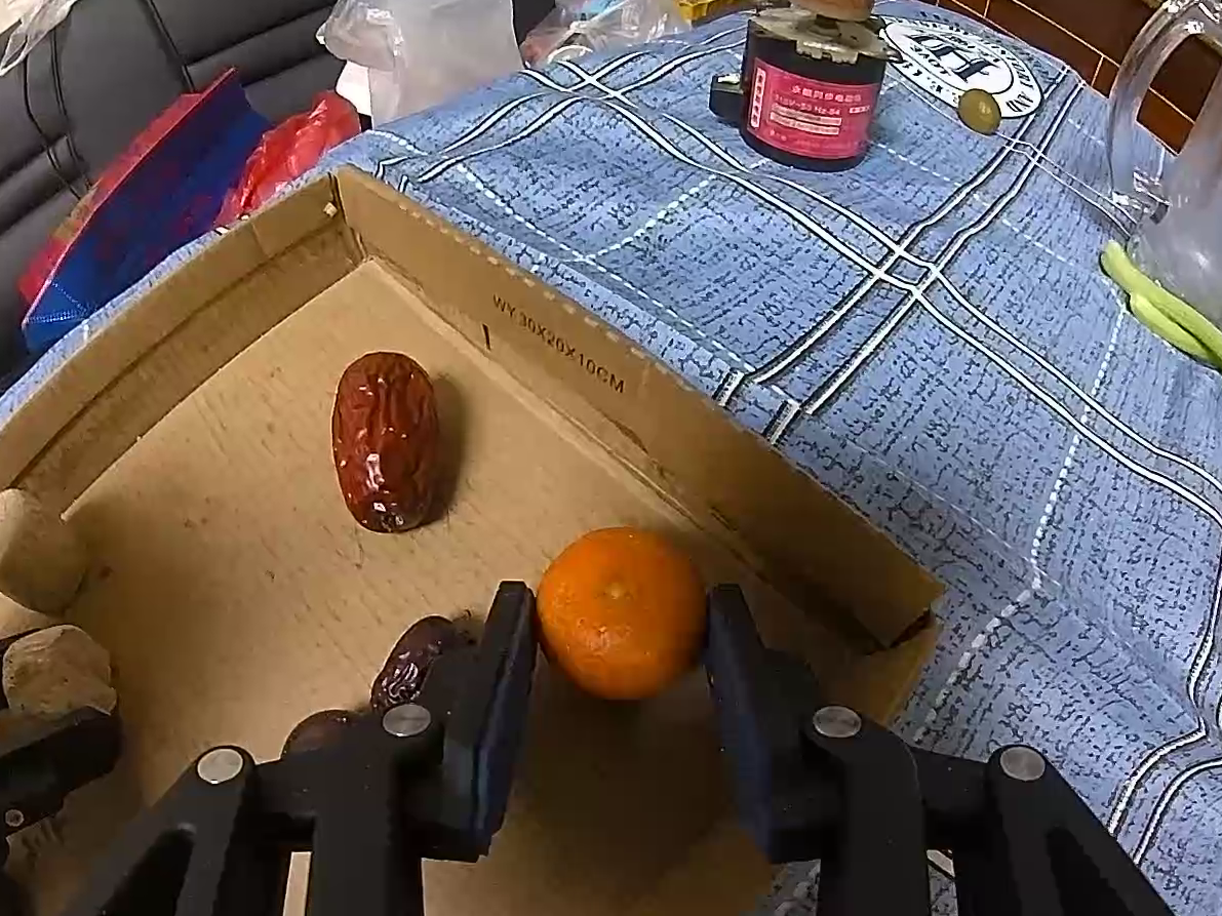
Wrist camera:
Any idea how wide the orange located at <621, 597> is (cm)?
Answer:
3.1
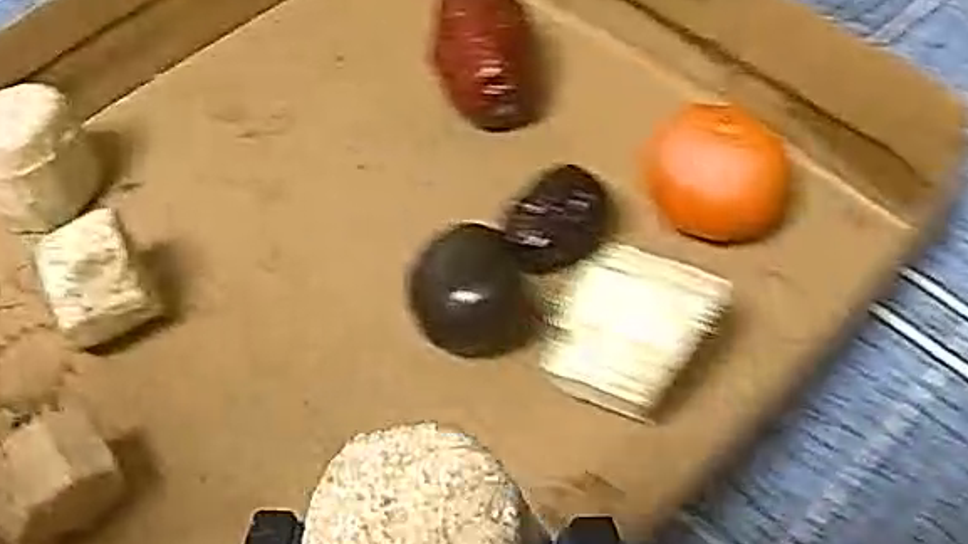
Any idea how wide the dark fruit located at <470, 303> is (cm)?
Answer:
2.4
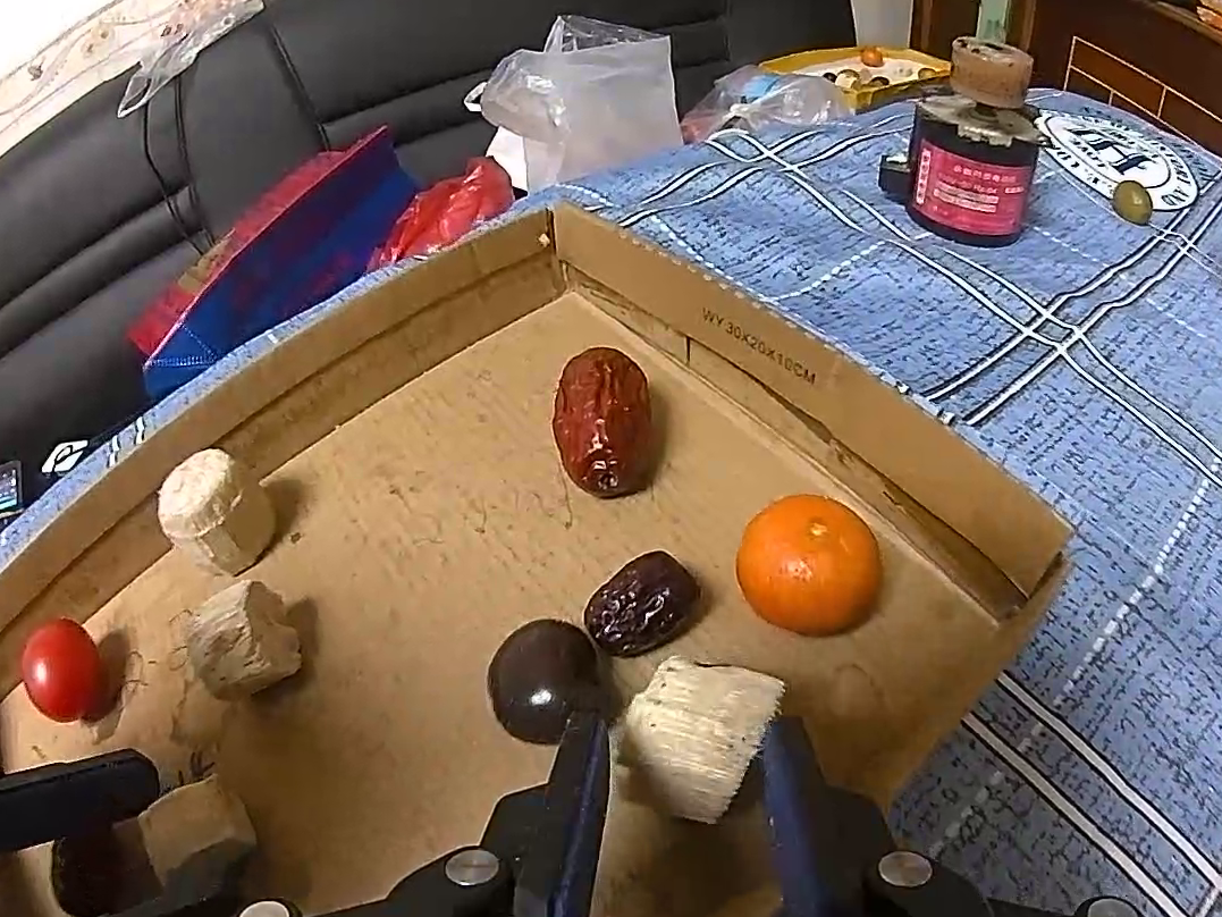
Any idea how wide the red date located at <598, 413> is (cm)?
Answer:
2.7
